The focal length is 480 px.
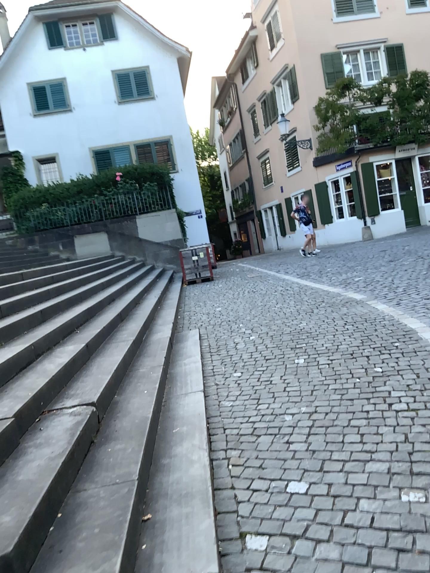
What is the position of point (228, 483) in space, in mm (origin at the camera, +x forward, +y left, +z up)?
(2443, -74, -1043)

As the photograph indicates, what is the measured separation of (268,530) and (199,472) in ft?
1.88

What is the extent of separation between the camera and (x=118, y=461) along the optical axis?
2.40 m

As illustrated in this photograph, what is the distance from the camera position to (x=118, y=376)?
3885mm

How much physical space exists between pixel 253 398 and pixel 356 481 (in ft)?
4.46

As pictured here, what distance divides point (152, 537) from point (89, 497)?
327 mm

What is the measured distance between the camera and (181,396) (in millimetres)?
3660

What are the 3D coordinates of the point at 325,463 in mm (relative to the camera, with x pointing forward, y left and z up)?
(2482, -578, -955)

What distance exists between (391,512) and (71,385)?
226 cm

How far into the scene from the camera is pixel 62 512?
78.7 inches

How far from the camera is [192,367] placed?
4441mm

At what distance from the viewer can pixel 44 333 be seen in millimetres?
4285

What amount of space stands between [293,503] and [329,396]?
1.30m

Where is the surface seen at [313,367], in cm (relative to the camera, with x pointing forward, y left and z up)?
(406, -85, -74)

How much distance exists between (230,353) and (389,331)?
1615mm

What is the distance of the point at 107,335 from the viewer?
4941mm

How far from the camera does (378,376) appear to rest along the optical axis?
360 cm

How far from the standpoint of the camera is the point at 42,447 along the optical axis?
2355 millimetres
